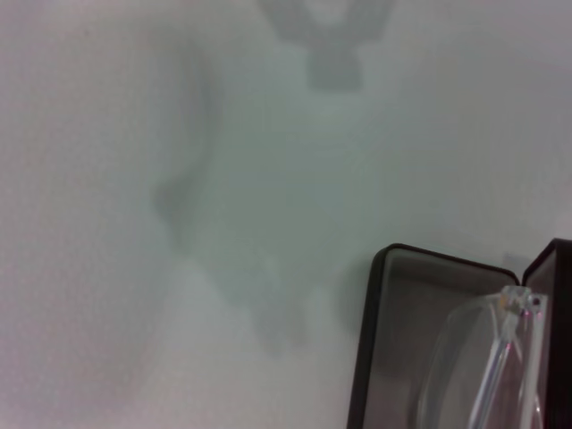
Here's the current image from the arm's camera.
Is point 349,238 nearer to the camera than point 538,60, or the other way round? point 349,238
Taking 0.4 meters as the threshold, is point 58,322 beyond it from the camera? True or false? false
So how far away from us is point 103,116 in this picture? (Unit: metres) 0.244
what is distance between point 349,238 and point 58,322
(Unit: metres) 0.131
